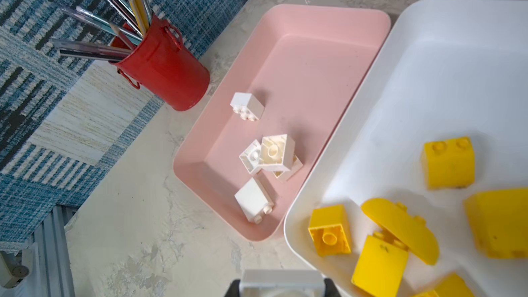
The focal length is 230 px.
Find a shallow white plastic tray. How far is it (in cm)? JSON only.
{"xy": [490, 70], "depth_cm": 21.6}
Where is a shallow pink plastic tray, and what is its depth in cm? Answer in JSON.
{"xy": [305, 57], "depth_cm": 32.1}
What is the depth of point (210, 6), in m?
0.463
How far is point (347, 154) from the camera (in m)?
0.246
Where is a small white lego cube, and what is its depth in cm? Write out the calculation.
Position in the image: (245, 105)
Endpoints: (234, 95), (260, 117)
Apparent span = √((260 − 234)² + (117 − 95)²) = 34 px
Physical span ≈ 4.4 cm
Depth = focal length × physical span ÷ apparent span = 230 × 4.4 ÷ 34 = 29.8 cm
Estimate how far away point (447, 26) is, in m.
0.232
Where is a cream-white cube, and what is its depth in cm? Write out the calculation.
Position in the image: (276, 147)
Endpoints: (275, 171), (278, 135)
Apparent span = √((278 − 275)² + (171 − 135)²) = 36 px
Physical span ≈ 3.6 cm
Depth = focal length × physical span ÷ apparent span = 230 × 3.6 ÷ 36 = 23.0 cm
